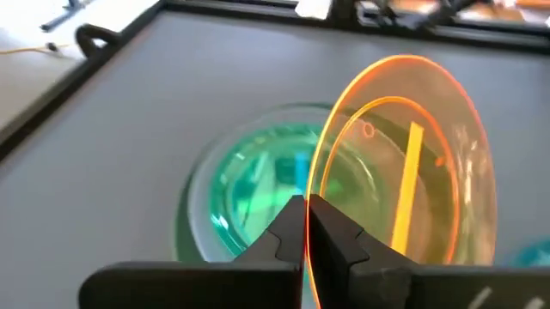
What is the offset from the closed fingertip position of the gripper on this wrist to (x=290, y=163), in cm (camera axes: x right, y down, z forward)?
(0.2, -1.3, 16.8)

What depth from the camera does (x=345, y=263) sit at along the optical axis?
61mm

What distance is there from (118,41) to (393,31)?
1.566 feet

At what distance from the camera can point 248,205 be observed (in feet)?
0.837

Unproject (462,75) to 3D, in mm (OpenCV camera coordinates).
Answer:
(285, -127, 424)

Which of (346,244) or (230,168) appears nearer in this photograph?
(346,244)

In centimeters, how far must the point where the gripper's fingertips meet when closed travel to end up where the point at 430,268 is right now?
7.5

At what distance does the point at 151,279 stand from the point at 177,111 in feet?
1.236

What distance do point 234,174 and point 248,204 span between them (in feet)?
0.103

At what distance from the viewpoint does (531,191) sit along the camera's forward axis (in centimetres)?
30.0

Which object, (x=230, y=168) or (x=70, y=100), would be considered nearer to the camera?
(x=230, y=168)

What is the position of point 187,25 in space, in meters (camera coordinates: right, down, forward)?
(-0.170, -0.250, 0.524)

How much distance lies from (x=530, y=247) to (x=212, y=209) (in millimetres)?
302

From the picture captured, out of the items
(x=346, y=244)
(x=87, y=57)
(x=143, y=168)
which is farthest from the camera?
(x=87, y=57)

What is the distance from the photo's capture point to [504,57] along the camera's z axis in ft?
1.481

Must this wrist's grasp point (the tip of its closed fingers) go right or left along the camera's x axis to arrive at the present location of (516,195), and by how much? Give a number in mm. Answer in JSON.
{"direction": "right", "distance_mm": 249}

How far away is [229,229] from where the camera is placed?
0.236 metres

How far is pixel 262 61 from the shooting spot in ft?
1.478

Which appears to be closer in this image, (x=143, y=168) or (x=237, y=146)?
(x=237, y=146)

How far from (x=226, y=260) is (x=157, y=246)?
0.092m

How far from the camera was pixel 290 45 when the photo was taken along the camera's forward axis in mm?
476

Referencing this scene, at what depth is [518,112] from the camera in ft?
1.227

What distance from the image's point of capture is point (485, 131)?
0.353 meters

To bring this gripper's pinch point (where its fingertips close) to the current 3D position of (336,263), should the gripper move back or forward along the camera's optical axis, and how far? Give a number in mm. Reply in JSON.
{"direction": "back", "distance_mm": 43}

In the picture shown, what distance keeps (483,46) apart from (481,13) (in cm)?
9.2

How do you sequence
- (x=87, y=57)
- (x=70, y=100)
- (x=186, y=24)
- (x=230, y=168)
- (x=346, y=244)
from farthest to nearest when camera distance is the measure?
1. (x=186, y=24)
2. (x=87, y=57)
3. (x=70, y=100)
4. (x=230, y=168)
5. (x=346, y=244)

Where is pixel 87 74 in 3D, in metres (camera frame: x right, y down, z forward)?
(-0.296, -0.129, 0.428)
